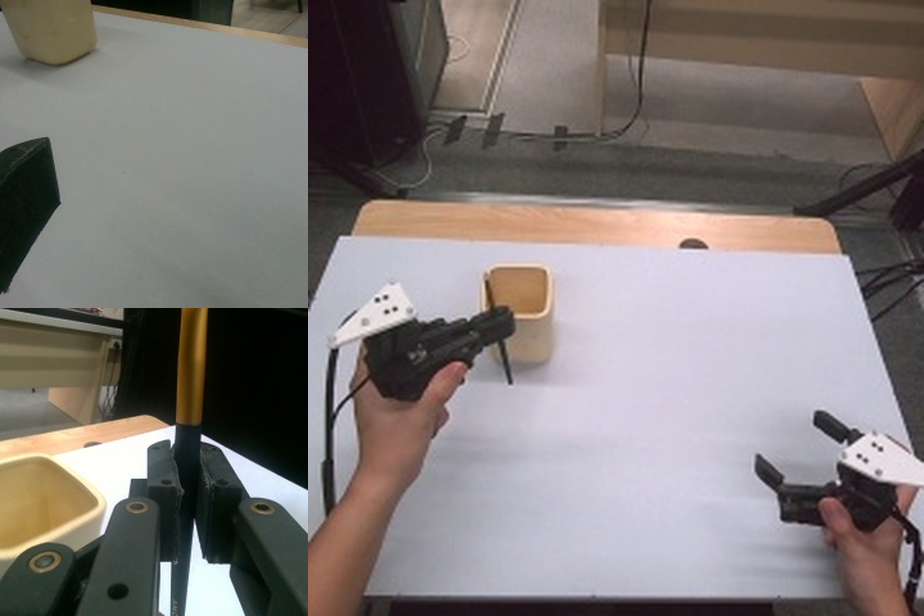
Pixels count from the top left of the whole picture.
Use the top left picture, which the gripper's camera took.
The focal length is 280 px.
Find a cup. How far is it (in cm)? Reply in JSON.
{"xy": [55, 30], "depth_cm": 31.8}
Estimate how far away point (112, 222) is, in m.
0.171
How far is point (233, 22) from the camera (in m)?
2.792
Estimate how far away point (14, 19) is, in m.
0.322
